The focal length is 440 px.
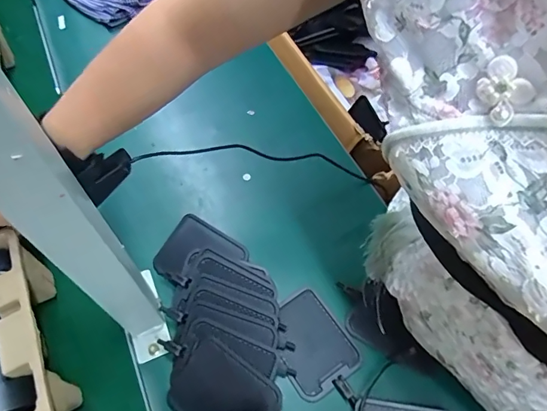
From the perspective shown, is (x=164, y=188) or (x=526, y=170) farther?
(x=164, y=188)

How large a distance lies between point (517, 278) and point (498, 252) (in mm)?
14

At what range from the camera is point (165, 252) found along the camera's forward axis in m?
0.53

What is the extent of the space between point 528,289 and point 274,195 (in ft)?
1.32

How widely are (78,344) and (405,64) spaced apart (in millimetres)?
468

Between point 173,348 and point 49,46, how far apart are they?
60.8 cm

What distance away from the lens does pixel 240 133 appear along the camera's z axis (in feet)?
2.12

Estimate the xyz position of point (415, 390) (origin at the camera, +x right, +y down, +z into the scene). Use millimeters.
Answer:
(138, 179, 461)

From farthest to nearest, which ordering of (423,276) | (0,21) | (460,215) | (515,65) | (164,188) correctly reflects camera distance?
(0,21) → (164,188) → (423,276) → (460,215) → (515,65)

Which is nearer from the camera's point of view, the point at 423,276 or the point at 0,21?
the point at 423,276

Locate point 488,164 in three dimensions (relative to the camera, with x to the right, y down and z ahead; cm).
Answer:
(9.9, -2.0, 21.1)

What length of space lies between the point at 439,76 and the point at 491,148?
4.1 centimetres

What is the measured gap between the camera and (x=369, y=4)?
8.95 inches

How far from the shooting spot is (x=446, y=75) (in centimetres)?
20.7

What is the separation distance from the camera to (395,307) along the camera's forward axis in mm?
500

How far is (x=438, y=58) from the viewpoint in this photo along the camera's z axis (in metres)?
0.21

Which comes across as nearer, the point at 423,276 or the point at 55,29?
the point at 423,276

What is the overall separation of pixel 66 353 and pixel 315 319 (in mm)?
284

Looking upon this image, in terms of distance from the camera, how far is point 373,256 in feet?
1.51

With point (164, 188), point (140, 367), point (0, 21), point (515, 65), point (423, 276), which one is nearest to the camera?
point (515, 65)

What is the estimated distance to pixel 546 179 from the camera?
19.7 cm

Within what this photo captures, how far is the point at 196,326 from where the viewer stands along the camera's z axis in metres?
0.48

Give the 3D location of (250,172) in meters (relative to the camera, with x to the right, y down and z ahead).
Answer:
(-0.032, -0.046, 0.596)
